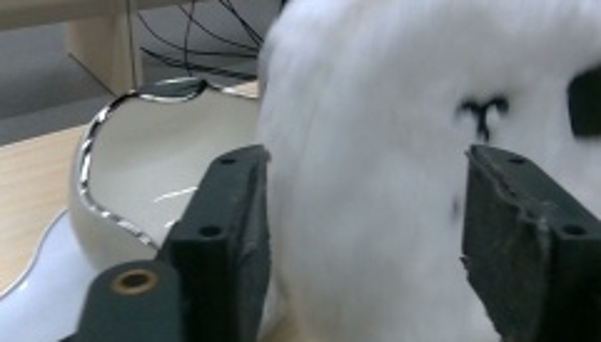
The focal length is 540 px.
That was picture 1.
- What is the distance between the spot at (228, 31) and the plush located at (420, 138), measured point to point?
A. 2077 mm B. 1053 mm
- A
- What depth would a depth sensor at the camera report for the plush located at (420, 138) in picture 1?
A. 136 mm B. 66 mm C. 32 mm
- A
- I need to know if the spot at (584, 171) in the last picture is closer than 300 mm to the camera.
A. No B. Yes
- B
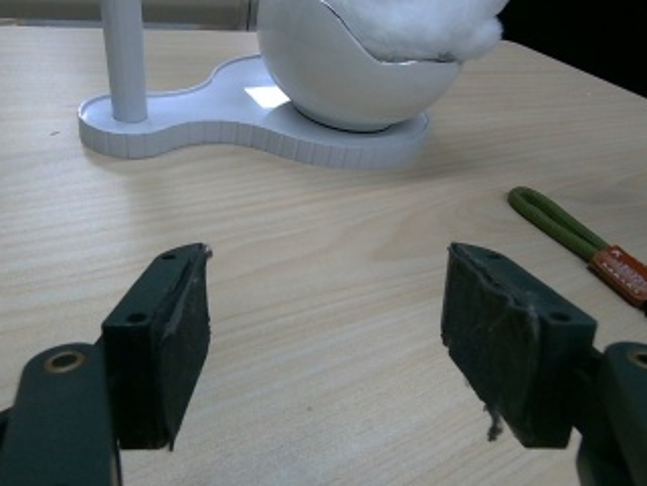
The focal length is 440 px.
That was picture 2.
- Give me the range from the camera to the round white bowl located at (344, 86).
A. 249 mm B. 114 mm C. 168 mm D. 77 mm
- A
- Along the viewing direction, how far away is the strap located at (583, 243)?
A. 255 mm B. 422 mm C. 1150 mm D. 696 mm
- A
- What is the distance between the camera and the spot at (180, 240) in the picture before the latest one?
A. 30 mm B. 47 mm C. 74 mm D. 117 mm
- C
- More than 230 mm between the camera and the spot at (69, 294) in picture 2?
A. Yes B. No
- B
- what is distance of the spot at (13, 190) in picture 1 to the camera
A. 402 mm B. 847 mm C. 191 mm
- A
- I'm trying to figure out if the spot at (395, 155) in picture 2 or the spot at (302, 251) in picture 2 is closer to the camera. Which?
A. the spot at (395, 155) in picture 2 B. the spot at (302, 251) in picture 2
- B
